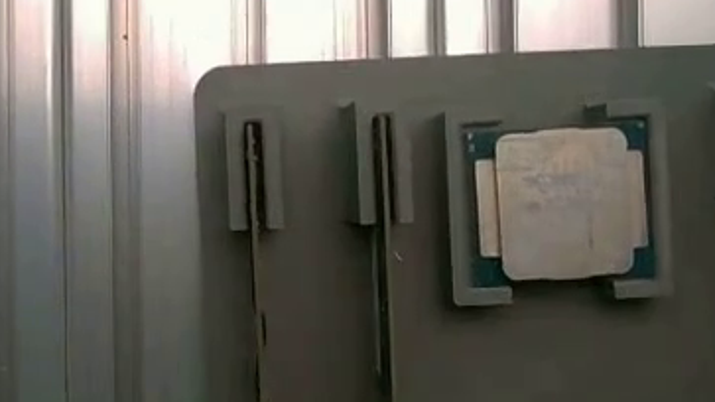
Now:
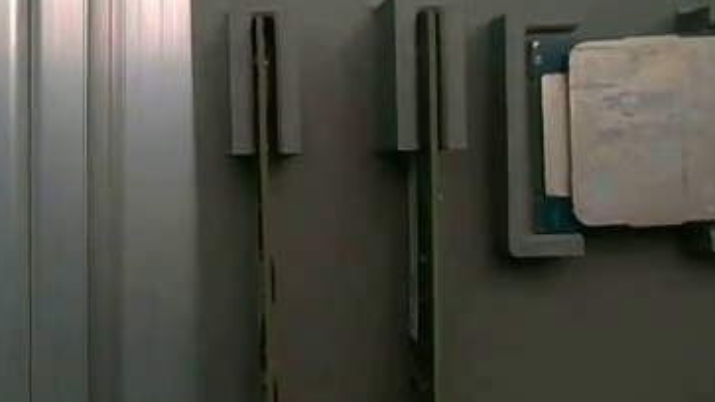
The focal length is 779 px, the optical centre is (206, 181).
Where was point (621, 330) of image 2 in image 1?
[549, 362]
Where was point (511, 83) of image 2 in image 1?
[451, 167]
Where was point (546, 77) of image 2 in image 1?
[478, 162]
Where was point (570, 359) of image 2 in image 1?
[508, 387]
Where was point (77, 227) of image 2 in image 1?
[104, 286]
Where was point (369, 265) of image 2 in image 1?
[342, 313]
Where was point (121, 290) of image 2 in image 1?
[140, 337]
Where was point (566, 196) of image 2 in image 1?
[497, 256]
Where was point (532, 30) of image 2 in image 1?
[466, 125]
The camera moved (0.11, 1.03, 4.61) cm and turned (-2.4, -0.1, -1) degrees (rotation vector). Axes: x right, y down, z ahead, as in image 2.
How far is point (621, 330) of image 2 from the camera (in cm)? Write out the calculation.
In image 1: (549, 362)
Lens distortion: small
Without the rotation = (549, 362) rotated by (2.4, 0.1, 1) degrees = (545, 334)
Parallax in x = 545 − 621 = -76 px
Pixels from centre = 545 − 206 = 339 px
Depth = (focal length × move right − pixels from centre × move ahead) / parallax = (779 × 0.11 − 339 × 4.61) / (-76) = (85.69 − 1562.79) / (-76) = -1477.1 / (-76) = 19.4 cm
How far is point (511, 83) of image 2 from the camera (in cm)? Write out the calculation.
In image 1: (451, 167)
Lens distortion: small
Without the rotation = (451, 167) rotated by (2.4, 0.1, 1) degrees = (453, 139)
Parallax in x = 453 − 511 = -58 px
Pixels from centre = 453 − 206 = 247 px
Depth = (focal length × move right − pixels from centre × move ahead) / parallax = (779 × 0.11 − 247 × 4.61) / (-58) = (85.69 − 1138.67) / (-58) = -1052.98 / (-58) = 18.2 cm
